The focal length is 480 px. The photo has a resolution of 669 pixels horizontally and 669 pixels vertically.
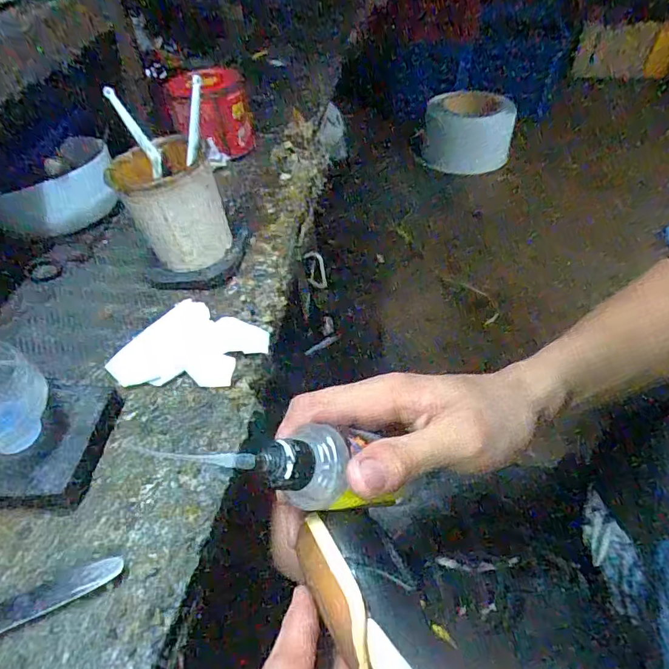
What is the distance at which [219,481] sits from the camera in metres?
0.350

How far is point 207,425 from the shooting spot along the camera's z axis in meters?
0.378

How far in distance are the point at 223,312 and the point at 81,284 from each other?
0.164 metres

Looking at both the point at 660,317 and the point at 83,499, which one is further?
the point at 83,499

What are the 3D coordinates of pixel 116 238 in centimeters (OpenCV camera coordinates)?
(-25.4, -11.2, 56.1)

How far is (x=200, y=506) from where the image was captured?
33.8 centimetres

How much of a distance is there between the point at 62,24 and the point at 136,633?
608 millimetres

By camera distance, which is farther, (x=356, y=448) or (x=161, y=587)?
(x=161, y=587)

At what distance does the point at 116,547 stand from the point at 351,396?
20.0 cm

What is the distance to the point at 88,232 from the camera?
1.818 feet

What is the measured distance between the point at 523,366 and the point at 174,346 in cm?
28.7

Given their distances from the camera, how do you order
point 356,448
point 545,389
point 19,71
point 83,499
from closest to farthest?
point 356,448 < point 545,389 < point 83,499 < point 19,71

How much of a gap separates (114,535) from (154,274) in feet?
0.847

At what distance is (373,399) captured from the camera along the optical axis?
24.9 centimetres

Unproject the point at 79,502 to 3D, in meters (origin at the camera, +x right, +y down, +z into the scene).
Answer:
(-0.182, 0.121, 0.344)

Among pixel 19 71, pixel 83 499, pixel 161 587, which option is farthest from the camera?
pixel 19 71

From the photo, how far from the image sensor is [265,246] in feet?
1.683

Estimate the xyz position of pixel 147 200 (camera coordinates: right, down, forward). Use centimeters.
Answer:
(-16.3, -11.7, 41.7)

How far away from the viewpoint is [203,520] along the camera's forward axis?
0.332 metres

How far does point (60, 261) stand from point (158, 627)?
397mm

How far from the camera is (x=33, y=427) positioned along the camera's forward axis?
1.158 feet

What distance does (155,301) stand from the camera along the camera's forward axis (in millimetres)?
470

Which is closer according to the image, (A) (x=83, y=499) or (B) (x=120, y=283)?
(A) (x=83, y=499)
